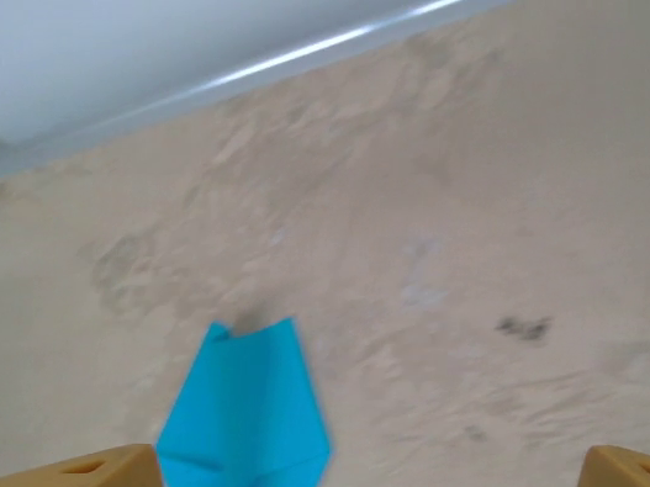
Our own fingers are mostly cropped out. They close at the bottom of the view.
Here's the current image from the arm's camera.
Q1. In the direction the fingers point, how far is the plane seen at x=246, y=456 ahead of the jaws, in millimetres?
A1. 173 millimetres more.

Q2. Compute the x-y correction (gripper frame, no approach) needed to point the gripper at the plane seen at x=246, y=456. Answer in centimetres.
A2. The in-plane displacement from the gripper axis to the plane seen at x=246, y=456 amounts to 8.4 centimetres to the left and 17.4 centimetres down.

